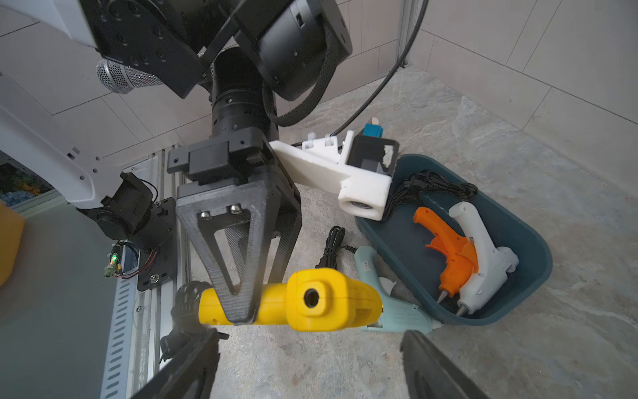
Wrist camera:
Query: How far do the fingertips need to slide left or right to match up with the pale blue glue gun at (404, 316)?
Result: Right: 4.9 inches.
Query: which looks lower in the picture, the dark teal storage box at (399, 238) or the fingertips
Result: The fingertips.
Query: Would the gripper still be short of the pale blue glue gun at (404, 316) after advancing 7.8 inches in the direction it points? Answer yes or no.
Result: No.
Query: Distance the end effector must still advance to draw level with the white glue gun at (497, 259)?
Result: 6.9 inches.
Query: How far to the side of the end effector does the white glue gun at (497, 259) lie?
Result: Right: 9.6 inches.
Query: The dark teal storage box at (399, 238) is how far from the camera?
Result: 15.0 inches.
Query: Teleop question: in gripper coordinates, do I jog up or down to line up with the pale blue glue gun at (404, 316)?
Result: Down.
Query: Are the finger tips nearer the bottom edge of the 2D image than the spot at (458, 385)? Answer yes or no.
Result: No.
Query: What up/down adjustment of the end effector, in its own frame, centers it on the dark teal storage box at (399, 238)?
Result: Down: 4.8 inches.
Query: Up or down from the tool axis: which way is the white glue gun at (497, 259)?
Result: Down.
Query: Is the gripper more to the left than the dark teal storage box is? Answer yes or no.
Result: Yes.
